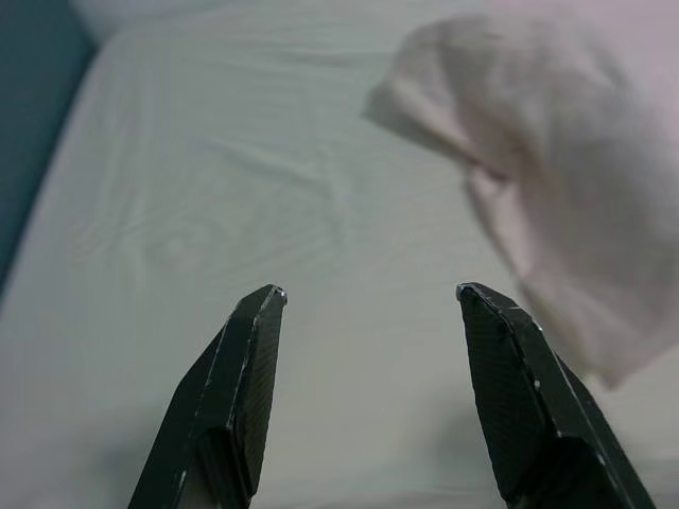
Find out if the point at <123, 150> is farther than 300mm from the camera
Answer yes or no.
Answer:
Yes
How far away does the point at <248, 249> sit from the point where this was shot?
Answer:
489mm
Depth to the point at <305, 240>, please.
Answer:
484mm
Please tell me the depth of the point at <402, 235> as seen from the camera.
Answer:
464mm
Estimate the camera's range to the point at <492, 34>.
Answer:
433mm
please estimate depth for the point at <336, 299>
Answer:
436mm
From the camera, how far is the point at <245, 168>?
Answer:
566mm
